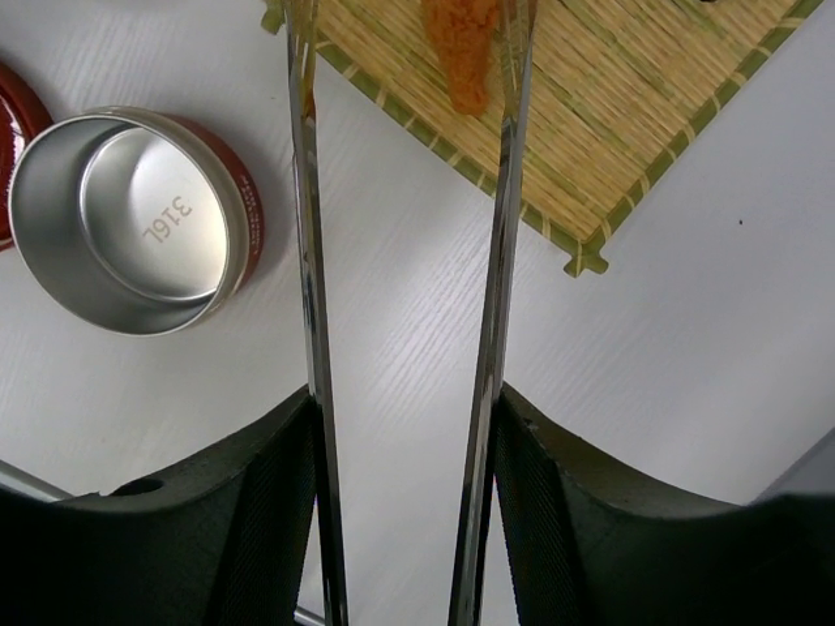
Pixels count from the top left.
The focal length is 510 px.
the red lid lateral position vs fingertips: left: 20.5 cm
